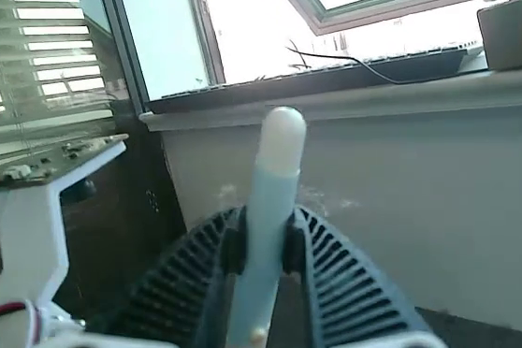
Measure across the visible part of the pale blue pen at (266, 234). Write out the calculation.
Real span ≈ 1.1 cm
Endpoints: (246, 230), (283, 238)
Span in pixels = √((283 - 246)² + (238 - 230)²) = 38 px
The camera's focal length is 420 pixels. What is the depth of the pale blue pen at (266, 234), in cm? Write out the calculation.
Distance from the camera = focal length · real span / span in pixels = 420 · 1.1 / 38 = 12.2 cm
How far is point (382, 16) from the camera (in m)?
1.048
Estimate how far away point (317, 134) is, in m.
0.538
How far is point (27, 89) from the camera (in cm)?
69.8
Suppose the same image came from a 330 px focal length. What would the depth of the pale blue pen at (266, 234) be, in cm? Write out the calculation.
Distance from the camera = focal length · real span / span in pixels = 330 · 1.1 / 38 = 9.6 cm
